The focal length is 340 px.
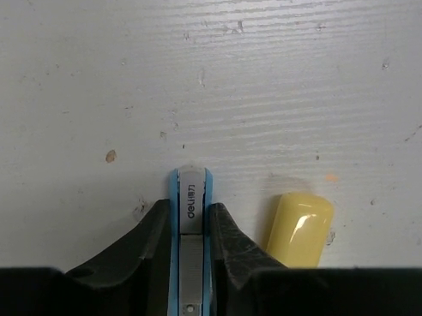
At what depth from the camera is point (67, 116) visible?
143 millimetres

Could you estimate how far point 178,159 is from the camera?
149 mm

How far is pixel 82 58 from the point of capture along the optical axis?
0.461 feet

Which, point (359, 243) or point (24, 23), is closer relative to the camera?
point (24, 23)

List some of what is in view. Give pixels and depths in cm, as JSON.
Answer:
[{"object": "blue pen", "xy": [192, 186], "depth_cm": 14.9}, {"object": "yellow highlighter", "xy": [299, 227], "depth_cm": 14.2}]

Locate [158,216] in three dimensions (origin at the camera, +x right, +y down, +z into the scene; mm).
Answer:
(-19, 21, 119)

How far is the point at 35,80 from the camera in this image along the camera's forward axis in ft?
0.459

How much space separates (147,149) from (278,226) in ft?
0.217

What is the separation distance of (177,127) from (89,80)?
42mm

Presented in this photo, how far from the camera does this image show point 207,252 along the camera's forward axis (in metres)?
0.088

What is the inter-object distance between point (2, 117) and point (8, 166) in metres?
0.021

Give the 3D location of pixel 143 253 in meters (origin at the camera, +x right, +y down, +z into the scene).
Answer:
(-0.018, 0.025, 0.087)

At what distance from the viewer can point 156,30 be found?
142 millimetres

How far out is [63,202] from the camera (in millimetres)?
147

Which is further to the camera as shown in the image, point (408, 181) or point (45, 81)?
point (408, 181)

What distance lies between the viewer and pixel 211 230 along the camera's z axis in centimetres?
10.5

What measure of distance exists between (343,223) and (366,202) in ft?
0.048
